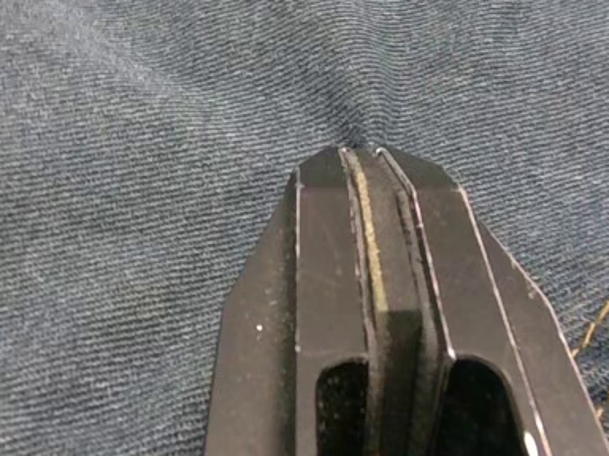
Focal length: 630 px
1. Give me the range from the camera to the spot at (x=311, y=165). Give it in m.
0.078 m
2. For this image, determine the depth of the spot at (x=151, y=102). Give it in m.
0.100 m
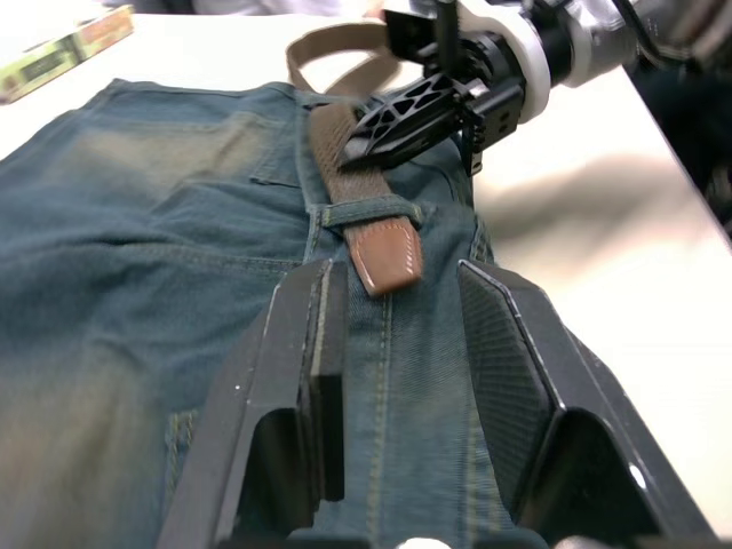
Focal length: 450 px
3. Give me the range from the camera to the spot at (x=149, y=232). Give it in m.
0.277 m
4. For this image, determine the depth of the spot at (x=54, y=25). Give it in m.
0.542 m
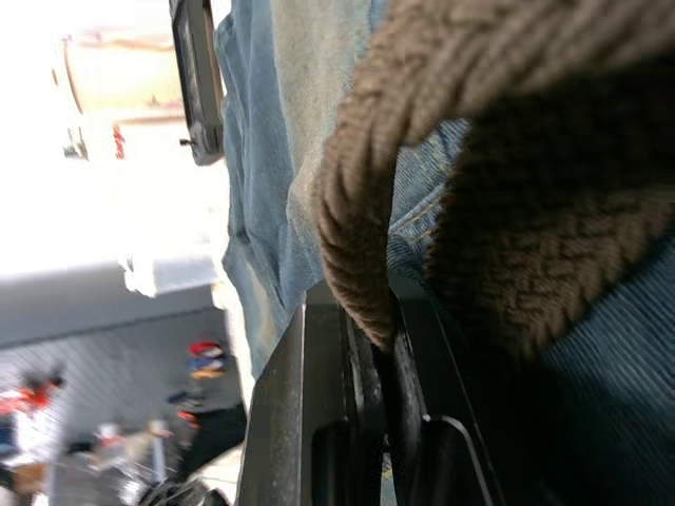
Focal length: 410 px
5. Give me the range from the camera to the spot at (x=429, y=187). Give it in m.
0.095 m
6. For this image, determine the depth of the spot at (x=257, y=130). Give it in m.
0.226 m
